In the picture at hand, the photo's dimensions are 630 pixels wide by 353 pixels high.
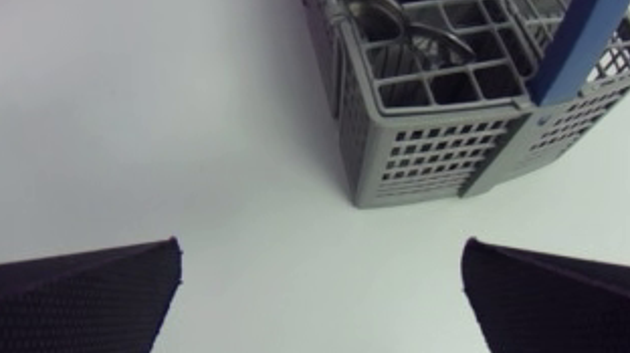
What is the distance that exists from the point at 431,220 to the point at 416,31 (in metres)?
0.140

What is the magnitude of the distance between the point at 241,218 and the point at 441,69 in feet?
0.504

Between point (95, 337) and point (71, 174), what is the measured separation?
24.3 centimetres

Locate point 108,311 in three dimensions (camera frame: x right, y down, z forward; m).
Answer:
(-0.040, 0.027, 0.080)

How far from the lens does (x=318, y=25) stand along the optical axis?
276 mm

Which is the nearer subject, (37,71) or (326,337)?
(326,337)

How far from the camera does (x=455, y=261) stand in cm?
26.0

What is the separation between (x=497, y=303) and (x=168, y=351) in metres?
0.205

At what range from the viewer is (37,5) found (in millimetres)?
341

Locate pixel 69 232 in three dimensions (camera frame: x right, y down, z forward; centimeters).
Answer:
(-15.9, 4.0, 26.7)

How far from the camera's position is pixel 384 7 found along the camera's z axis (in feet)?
0.513

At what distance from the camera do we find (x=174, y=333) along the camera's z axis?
0.246 metres

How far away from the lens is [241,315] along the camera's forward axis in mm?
250

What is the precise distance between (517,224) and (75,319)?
0.258 m

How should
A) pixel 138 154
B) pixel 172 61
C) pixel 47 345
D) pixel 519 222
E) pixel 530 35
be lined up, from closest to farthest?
pixel 47 345 < pixel 530 35 < pixel 519 222 < pixel 138 154 < pixel 172 61

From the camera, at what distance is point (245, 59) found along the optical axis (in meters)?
0.312

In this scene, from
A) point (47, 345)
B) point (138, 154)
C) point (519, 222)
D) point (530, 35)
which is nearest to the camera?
point (47, 345)

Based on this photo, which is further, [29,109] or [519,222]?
[29,109]

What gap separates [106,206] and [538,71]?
0.838 ft

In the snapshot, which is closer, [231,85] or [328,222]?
[328,222]

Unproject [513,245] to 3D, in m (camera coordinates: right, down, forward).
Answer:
(0.121, 0.044, 0.262)

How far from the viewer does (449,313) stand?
24.9 cm

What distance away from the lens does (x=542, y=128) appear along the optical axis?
0.614 feet
